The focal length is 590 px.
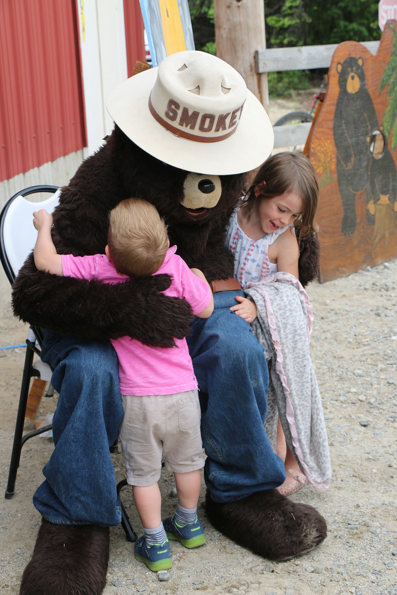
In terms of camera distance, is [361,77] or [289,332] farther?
[361,77]

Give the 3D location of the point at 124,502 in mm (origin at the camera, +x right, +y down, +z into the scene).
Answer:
(-293, 813, 2355)

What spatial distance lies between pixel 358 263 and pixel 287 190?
10.8 feet

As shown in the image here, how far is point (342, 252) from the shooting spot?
16.6 ft

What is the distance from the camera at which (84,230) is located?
1.99 m

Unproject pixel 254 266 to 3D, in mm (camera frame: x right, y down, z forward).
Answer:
(218, -121, 2303)

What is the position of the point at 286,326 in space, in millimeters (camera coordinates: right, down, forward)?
(316, 103, 2125)

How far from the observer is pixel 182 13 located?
3.19m

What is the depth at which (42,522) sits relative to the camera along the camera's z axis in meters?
1.90

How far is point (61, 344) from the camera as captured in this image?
1.96m

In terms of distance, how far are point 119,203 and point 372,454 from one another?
1668 mm

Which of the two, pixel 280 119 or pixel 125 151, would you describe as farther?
pixel 280 119

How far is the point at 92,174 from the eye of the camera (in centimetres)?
204

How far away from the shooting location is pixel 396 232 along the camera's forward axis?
5.53m

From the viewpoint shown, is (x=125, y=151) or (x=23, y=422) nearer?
(x=125, y=151)

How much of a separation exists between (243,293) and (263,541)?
88 centimetres

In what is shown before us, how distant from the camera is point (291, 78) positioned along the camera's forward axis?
1811 centimetres

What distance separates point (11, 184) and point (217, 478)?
312 cm

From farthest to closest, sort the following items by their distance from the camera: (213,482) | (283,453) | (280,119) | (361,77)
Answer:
(280,119), (361,77), (283,453), (213,482)

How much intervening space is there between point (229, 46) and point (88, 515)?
3.35m

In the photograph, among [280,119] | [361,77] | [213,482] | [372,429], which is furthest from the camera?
[280,119]

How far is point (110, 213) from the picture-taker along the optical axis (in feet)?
6.39

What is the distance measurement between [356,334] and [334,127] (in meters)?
1.70
